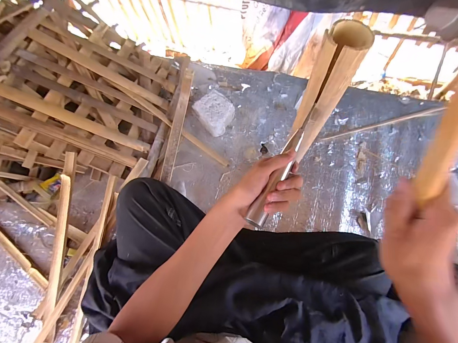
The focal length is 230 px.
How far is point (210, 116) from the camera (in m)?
0.795
